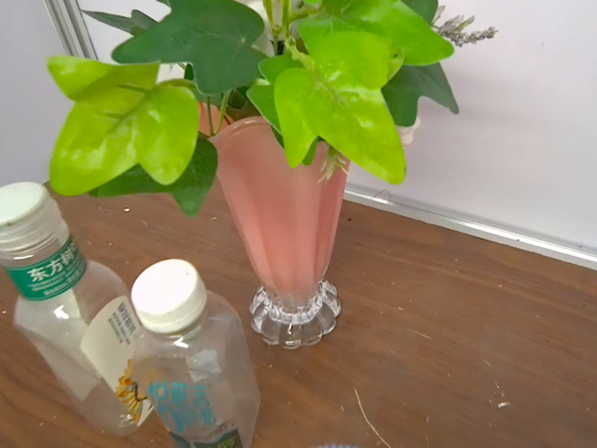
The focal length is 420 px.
Let's figure out how wide the white cap at (166, 292) is. Answer in m. Use a full sentence.
Answer: The breadth of the white cap at (166, 292) is about 0.041 m.
What's the camera's distance to the white cap at (166, 292)? Answer in m. Use a full sentence.
Answer: In this image, the depth of the white cap at (166, 292) is roughly 0.255 m.
Find the distance between the pink vase at (284, 201) and the camera. Answer in m. Use a full sentence.
Answer: Relative to the camera, the pink vase at (284, 201) sits at a depth of 0.292 m.
